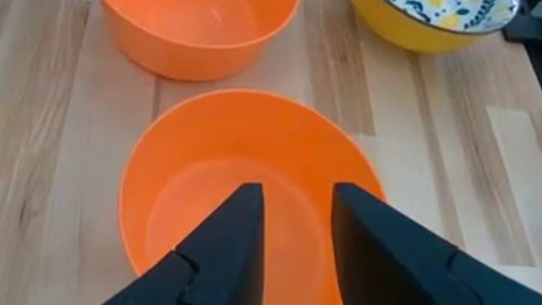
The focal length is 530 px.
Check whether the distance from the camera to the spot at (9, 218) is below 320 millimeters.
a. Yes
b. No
a. Yes

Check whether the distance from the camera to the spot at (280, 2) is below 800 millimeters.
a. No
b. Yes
b. Yes

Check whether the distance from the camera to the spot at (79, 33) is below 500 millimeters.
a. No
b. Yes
b. Yes

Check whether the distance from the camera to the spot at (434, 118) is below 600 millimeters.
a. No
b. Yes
b. Yes

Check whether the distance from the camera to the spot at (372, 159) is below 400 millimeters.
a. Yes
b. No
a. Yes

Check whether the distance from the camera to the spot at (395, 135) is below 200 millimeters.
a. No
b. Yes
a. No

